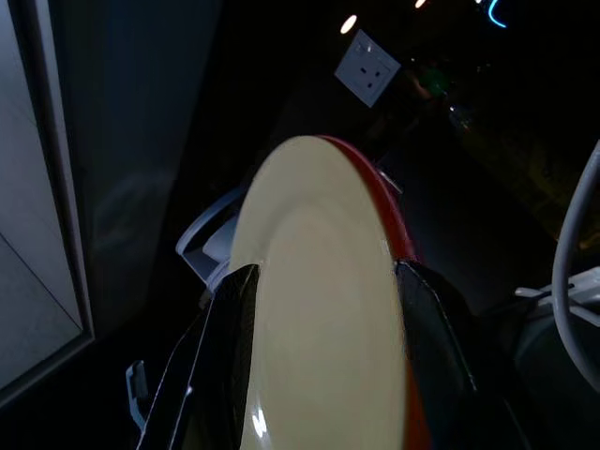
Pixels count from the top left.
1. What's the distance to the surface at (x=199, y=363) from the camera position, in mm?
69 millimeters.
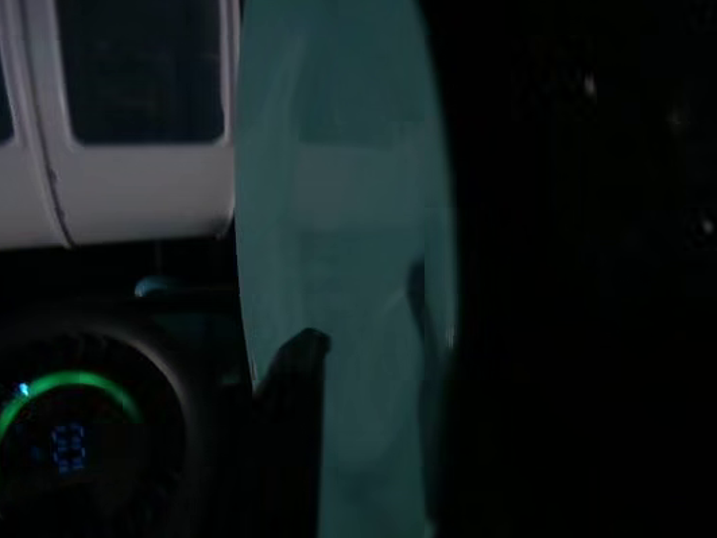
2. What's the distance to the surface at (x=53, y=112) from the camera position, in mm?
265 millimeters.
